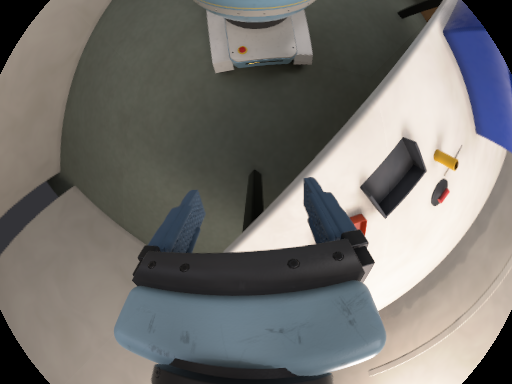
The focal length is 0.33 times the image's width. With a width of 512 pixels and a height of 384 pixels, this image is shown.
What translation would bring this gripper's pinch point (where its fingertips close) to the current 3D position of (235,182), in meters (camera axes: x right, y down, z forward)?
(-0.140, -0.072, 1.036)

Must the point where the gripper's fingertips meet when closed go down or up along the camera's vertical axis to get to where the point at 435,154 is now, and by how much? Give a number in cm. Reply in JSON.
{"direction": "up", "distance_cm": 12.9}

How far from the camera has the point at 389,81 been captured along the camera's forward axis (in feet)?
0.866

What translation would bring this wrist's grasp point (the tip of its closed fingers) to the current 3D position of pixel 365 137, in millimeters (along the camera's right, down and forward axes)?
(267, -135, 180)

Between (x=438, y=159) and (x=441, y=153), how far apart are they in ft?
0.079

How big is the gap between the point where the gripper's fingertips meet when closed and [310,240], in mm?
399

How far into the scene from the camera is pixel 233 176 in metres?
1.168

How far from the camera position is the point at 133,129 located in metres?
0.981

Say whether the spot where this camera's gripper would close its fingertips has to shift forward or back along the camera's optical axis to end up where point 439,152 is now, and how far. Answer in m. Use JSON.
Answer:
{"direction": "forward", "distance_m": 0.156}

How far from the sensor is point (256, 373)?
0.024 meters

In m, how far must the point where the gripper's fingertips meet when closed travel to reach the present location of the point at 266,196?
1.091

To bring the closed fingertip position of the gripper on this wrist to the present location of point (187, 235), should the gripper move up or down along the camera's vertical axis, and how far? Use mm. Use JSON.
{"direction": "down", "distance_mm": 28}

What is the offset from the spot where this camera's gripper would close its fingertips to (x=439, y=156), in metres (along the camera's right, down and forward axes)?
(0.603, -0.120, 0.156)

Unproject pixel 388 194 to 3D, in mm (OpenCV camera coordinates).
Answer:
(400, 8, 404)

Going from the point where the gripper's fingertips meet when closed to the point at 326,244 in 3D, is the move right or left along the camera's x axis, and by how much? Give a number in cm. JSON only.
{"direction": "right", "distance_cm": 3.3}

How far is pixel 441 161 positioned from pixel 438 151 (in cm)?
3.7

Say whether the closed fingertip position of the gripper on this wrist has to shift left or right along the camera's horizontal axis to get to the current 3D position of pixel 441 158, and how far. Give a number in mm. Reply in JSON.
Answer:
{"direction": "right", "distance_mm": 603}

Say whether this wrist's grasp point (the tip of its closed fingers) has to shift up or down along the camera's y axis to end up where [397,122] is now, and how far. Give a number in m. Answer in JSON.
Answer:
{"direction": "up", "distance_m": 0.185}

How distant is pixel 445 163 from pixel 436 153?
0.166 feet

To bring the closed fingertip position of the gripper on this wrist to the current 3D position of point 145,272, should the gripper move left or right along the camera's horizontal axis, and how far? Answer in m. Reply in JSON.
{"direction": "left", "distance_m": 0.044}
